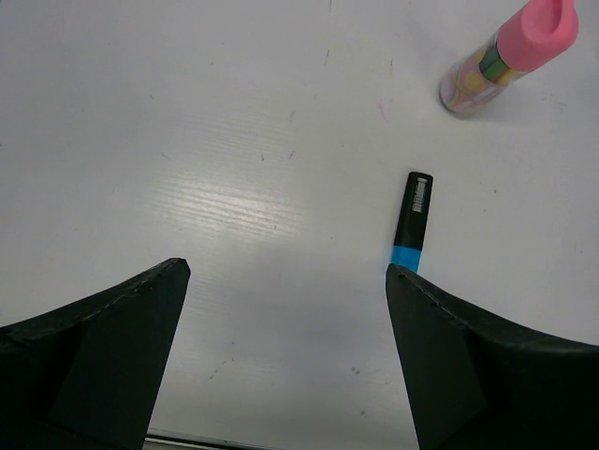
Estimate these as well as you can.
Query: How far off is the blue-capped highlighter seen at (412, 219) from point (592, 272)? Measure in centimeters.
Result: 20.2 centimetres
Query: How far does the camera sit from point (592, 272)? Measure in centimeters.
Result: 36.9 centimetres
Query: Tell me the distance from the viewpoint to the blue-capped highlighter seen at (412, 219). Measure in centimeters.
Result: 34.2 centimetres
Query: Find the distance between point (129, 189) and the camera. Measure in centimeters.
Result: 33.4 centimetres
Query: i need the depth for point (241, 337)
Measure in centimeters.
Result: 33.8 centimetres
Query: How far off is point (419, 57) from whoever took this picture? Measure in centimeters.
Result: 36.3 centimetres
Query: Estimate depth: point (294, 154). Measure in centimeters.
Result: 34.9 centimetres
